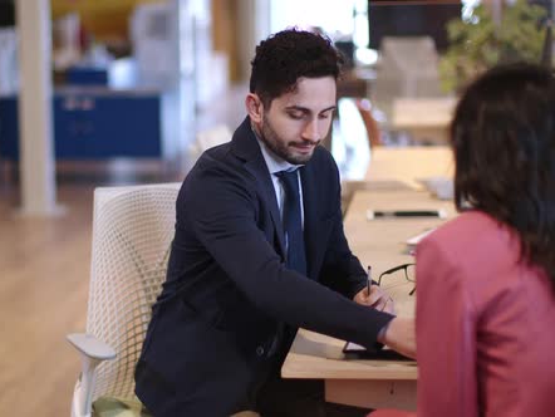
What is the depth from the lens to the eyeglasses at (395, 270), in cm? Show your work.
Opposite edges: (377, 280), (414, 280)
Physical span parallel to the image plane: about 8.5 cm
Span in pixels = 414 - 377 = 37 px
Focal length: about 1190 px
Distance = focal length * physical span / span in pixels = 1190 * 8.5 / 37 = 273.4 cm
